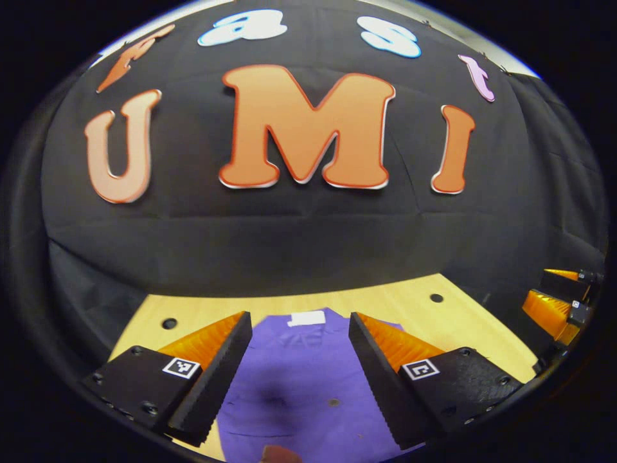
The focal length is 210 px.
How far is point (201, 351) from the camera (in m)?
0.088
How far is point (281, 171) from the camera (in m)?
0.402
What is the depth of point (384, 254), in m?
0.572
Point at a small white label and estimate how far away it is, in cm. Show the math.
Pixel: (303, 317)
Opposite edges: (291, 319), (325, 316)
Size in the image = √((325 − 291)² + (319 − 316)²) = 34 px
Actual size ≈ 9.5 cm
Distance from the camera = focal length × actual size / size in the image = 210 × 9.5 / 34 = 58.7 cm
